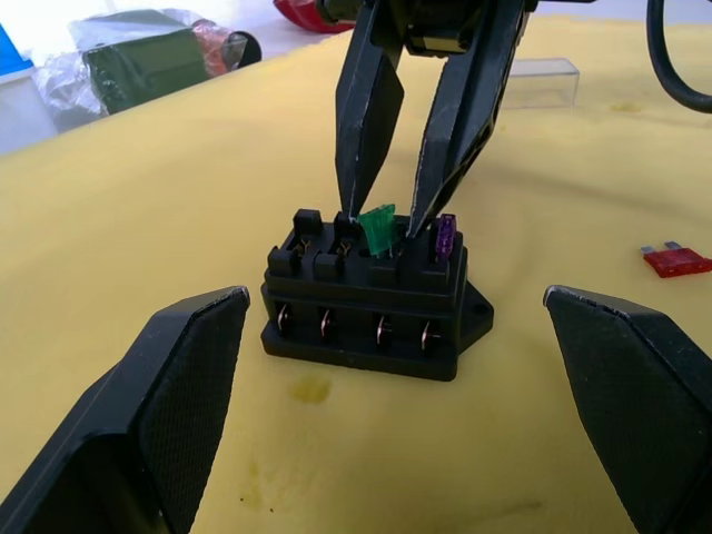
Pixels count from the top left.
Let me know the depth of the surface at x=391, y=304. (in inches) Digits only. 5.2
Which of these two is further from the camera: the fuse box at x=367, y=300, the surface at x=195, y=460? fuse box at x=367, y=300
distance the surface at x=432, y=373 and the surface at x=164, y=312
(in inches) Digits only. 3.3
